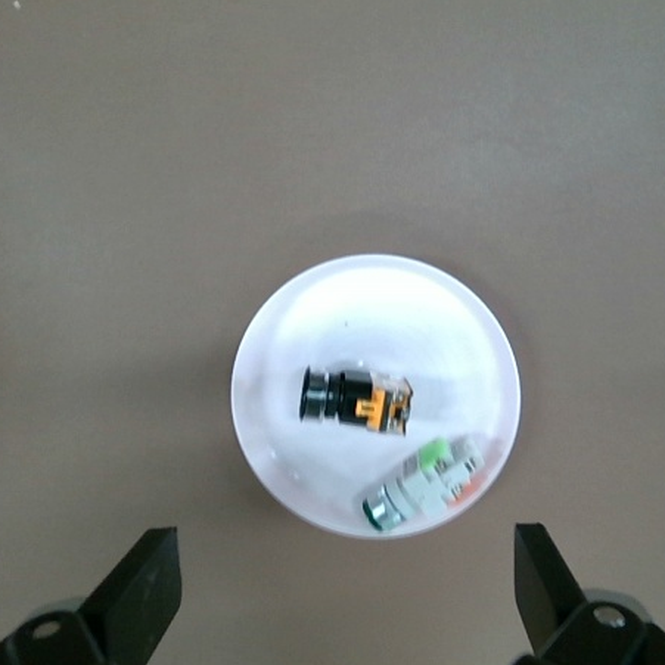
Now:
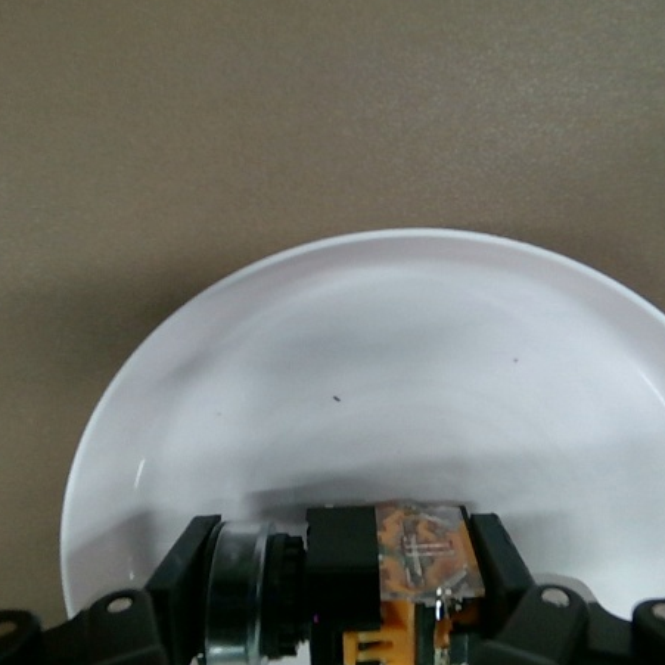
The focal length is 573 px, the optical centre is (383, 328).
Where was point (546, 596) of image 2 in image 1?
on the gripper
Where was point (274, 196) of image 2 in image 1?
[326, 241]
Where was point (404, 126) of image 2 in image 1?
[378, 216]
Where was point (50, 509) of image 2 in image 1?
[218, 370]
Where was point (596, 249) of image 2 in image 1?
[452, 267]
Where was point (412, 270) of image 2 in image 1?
[379, 272]
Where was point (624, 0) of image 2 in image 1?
[462, 175]
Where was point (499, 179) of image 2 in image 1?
[414, 238]
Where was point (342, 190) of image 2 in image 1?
[353, 240]
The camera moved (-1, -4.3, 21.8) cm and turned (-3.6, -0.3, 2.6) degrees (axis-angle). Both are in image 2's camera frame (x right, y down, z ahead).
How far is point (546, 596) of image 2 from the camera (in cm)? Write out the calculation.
In image 1: it moves with the camera, so can't triangulate
Depth by eye ≈ 10.9 cm
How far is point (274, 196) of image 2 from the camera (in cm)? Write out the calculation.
In image 1: (326, 241)
Lens distortion: small
With the camera's turn undone = (326, 241) rotated by (3.6, 0.3, -2.6) degrees = (324, 206)
Parallax in x = 324 - 274 = 50 px
Pixels from centre = 324 - 383 = -59 px
Depth = (focal length × move right - pixels from centre × move ahead) / parallax = (573 × (-1) - (-59) × 21.8) / 50 = (-573 - (-1286.2)) / 50 = 713.2 / 50 = 14.3 cm
